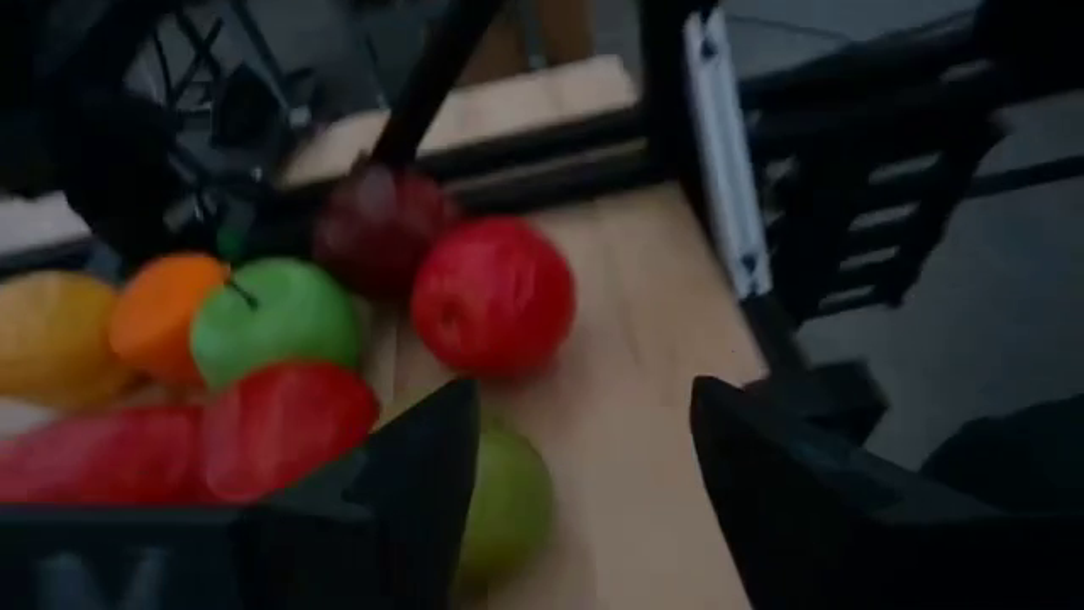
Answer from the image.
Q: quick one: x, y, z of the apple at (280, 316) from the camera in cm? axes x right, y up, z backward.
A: (-13.3, -0.3, -27.3)
